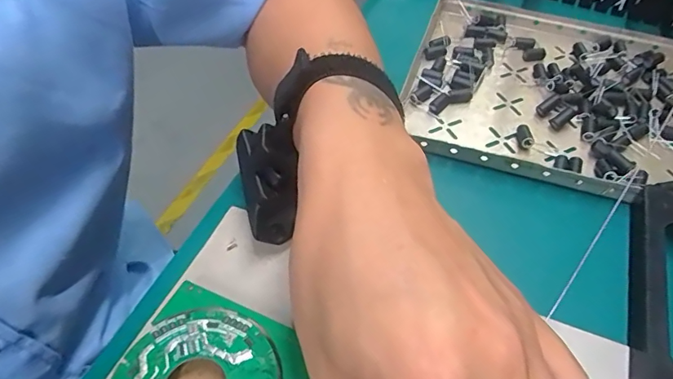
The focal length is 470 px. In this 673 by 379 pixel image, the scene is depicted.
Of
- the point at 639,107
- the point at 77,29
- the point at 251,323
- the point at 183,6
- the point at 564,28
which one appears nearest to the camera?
the point at 251,323

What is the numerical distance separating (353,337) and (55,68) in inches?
8.26

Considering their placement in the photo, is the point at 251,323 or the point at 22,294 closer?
the point at 251,323

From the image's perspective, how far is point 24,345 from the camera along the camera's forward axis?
308 mm

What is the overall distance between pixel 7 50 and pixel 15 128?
3.9 centimetres

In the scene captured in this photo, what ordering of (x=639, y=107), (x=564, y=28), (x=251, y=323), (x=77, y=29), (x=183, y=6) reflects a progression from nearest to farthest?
(x=251, y=323), (x=77, y=29), (x=183, y=6), (x=639, y=107), (x=564, y=28)

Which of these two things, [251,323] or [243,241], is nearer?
[251,323]

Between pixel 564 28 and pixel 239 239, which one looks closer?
pixel 239 239

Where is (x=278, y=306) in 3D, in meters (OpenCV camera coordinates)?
(-0.029, 0.060, 0.246)

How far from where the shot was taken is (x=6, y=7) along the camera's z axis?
22.3 cm

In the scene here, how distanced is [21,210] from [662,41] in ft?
1.56

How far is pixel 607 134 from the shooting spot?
30.4cm

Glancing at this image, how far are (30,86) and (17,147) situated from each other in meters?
0.03

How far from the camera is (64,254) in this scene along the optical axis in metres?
0.31

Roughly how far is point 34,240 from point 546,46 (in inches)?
15.47

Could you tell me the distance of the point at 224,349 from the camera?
218 millimetres

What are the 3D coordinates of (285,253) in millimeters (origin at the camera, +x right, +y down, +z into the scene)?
(-27, 35, 260)

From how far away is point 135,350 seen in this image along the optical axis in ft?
0.71

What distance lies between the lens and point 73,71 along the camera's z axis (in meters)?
0.26

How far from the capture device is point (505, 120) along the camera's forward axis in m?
0.33

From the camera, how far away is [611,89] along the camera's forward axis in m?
0.34

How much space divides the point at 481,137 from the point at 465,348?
214mm

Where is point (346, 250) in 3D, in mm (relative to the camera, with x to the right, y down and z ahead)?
(4, 20, 157)
